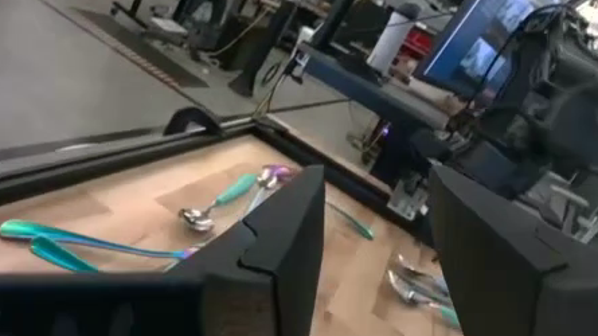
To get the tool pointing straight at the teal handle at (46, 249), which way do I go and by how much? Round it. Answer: left by 24 centimetres; down by 16 centimetres
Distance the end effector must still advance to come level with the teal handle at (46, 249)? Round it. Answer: 18 centimetres
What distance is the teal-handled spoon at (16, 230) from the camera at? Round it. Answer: 34 centimetres
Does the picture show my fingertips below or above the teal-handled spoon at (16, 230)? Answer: above
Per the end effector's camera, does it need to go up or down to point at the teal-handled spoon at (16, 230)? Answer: down
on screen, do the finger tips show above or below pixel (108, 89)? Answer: below
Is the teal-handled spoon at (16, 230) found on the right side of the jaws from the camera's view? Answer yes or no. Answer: no
